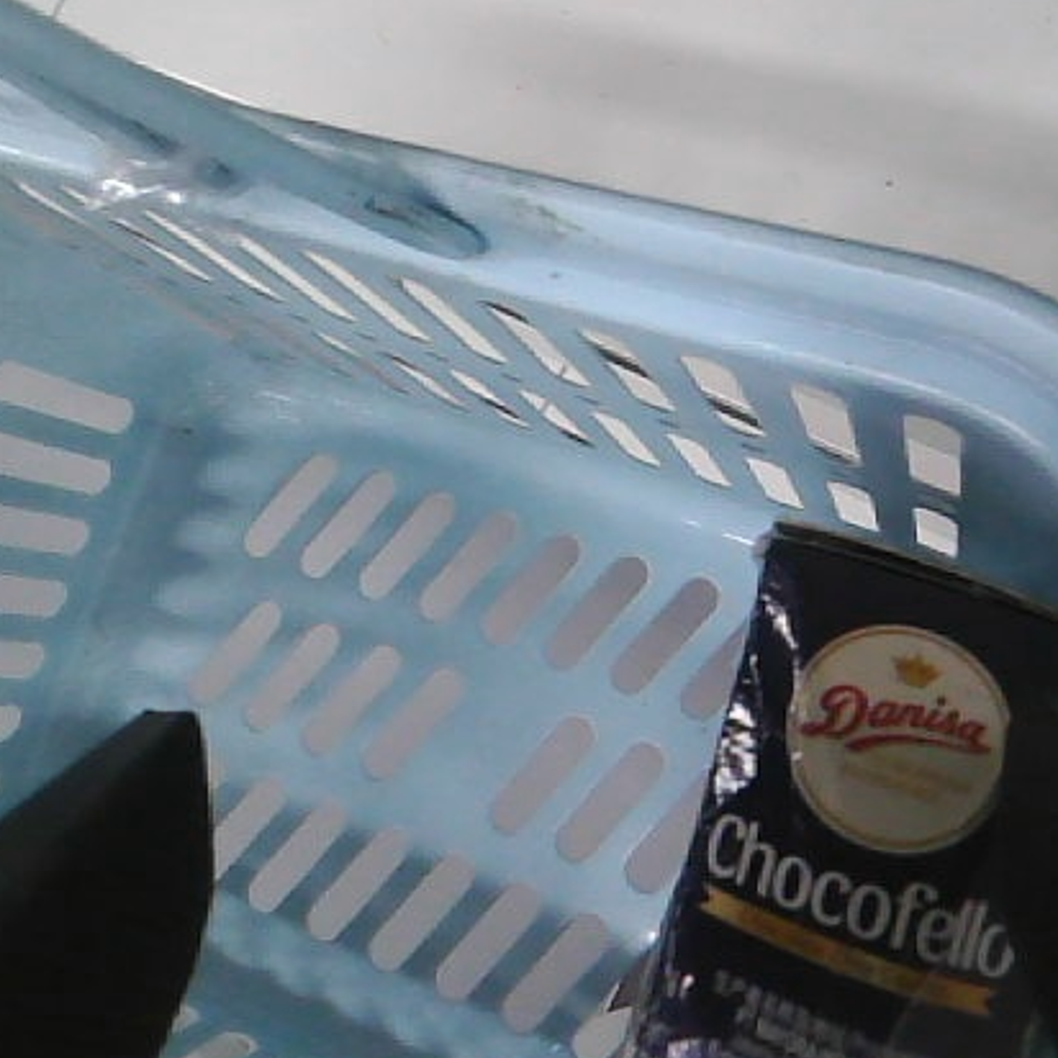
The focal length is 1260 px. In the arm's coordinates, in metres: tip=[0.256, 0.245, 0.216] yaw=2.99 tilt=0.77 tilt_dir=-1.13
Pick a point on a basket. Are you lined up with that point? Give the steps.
Basket: pixel (419, 622)
Spot straight below the gripper: (769, 798)
Gap right in the image ~ -0.149 m
Gap up in the image ~ 0.046 m
Image right, in the arm's axes = (cos(yaw), sin(yaw)) = (cos(2.99), sin(2.99)) = (-0.989, 0.151)
Image up, in the arm's axes = (-sin(yaw), cos(yaw)) = (-0.151, -0.989)
Move = gap right * image right + gap up * image up = -0.149 * (-0.989, 0.151) + 0.046 * (-0.151, -0.989) = (0.140, -0.068) m
New position = tip + move = (0.256, 0.245) + (0.140, -0.068) = (0.396, 0.177) m
Distance to move = sqrt(0.140**2 + (-0.068)**2) = 0.156 m
Lined up (within 0.02 m)? 0.156 >= 0.02, so no
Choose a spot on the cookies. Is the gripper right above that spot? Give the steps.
Cookies: pixel (884, 905)
Spot straight below the gripper: (769, 798)
Gap right in the image ~ 0.013 m
Gap up in the image ~ -0.013 m
Image right, in the arm's axes = (cos(yaw), sin(yaw)) = (cos(2.99), sin(2.99)) = (-0.989, 0.151)
Image up, in the arm's axes = (-sin(yaw), cos(yaw)) = (-0.151, -0.989)
Move = gap right * image right + gap up * image up = 0.013 * (-0.989, 0.151) + (-0.013) * (-0.151, -0.989) = (-0.011, 0.015) m
New position = tip + move = (0.256, 0.245) + (-0.011, 0.015) = (0.245, 0.260) m
Distance to move = sqrt((-0.011)**2 + 0.015**2) = 0.019 m
Lined up (within 0.02 m)? 0.019 < 0.02, so yes
